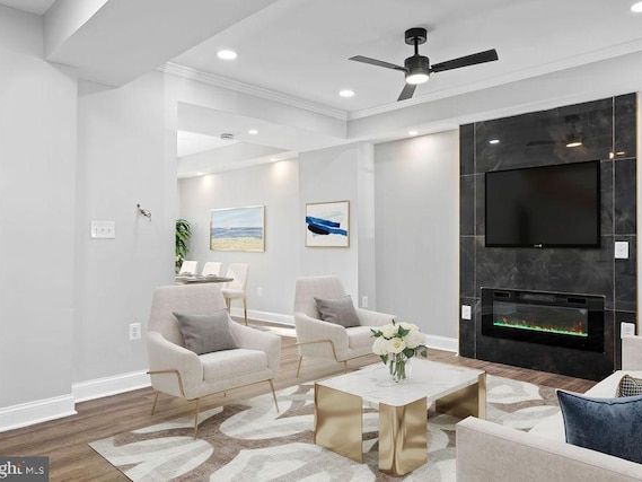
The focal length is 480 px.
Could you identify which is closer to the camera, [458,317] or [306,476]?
[306,476]

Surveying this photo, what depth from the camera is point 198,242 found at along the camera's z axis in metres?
8.89

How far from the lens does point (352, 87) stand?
483cm

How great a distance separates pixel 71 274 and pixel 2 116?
1.11 m

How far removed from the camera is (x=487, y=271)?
487 centimetres

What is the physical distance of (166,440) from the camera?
2.92m

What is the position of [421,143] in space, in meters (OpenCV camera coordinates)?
(1.16, -1.12, 5.58)

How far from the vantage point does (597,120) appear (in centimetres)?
415

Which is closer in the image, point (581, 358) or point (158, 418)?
point (158, 418)

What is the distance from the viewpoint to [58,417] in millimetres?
3330

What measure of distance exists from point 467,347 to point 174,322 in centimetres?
307

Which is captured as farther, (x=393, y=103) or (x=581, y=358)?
(x=393, y=103)

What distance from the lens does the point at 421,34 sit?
3527mm

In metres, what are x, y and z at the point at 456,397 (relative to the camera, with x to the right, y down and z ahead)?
(0.92, 1.06, 3.26)

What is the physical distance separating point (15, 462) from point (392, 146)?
185 inches

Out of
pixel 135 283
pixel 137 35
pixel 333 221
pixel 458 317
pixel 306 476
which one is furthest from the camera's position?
pixel 333 221

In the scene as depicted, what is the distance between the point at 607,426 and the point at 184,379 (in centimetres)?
229

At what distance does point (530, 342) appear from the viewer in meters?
4.59

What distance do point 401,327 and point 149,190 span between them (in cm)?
248

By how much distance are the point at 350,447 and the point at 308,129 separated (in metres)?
3.68

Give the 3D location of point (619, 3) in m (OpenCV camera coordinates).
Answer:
(1.95, -1.55, 3.11)

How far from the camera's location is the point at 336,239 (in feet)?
19.9

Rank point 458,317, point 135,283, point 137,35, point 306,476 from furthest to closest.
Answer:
point 458,317 > point 135,283 > point 137,35 > point 306,476
